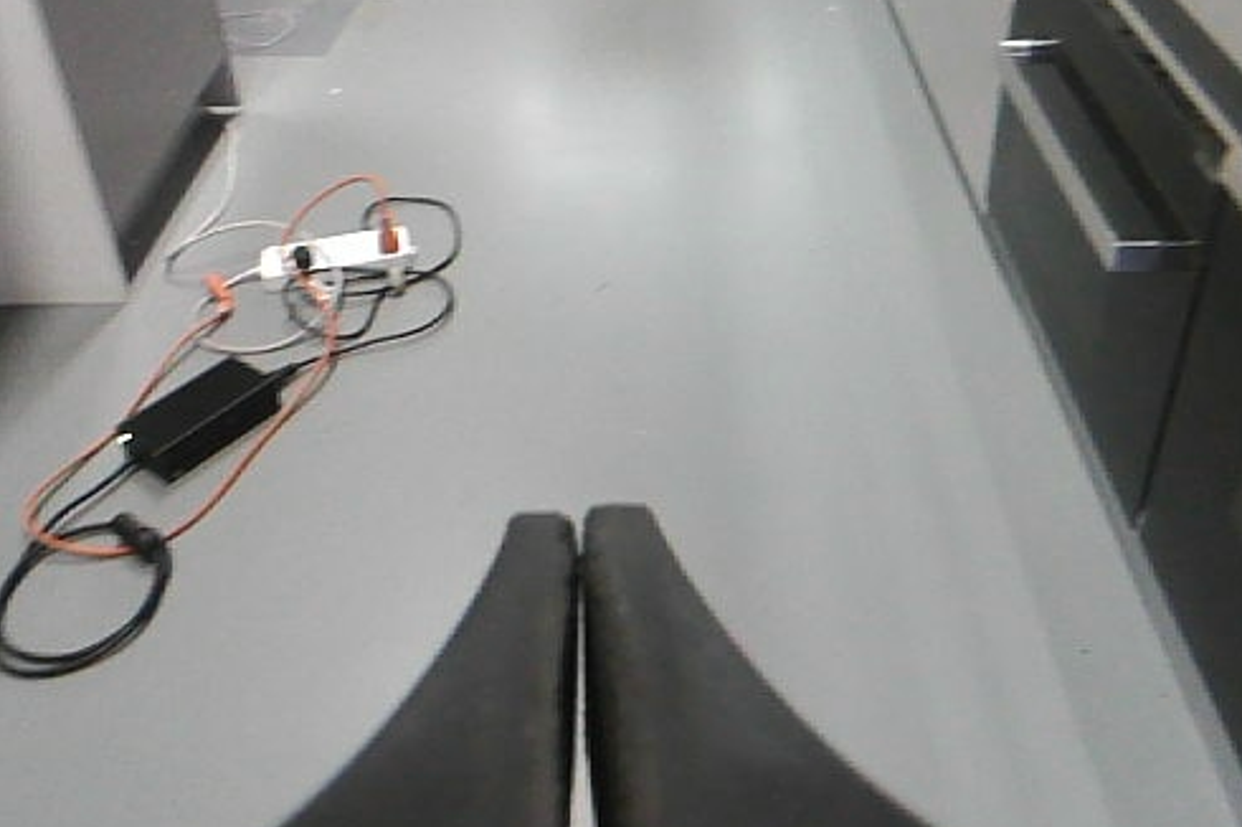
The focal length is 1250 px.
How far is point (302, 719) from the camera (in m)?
1.185
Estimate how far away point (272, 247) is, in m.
1.900
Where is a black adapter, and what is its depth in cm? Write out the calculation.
Pixel: (226, 402)
Edge pixels: (133, 461), (266, 373)
Span in pixels = sqrt((266 - 133)**2 + (461 - 373)**2) = 159 px
Real span ~ 18.5 cm
Depth = focal length * real span / span in pixels = 1250 * 18.5 / 159 = 145.4 cm
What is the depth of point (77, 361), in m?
1.674
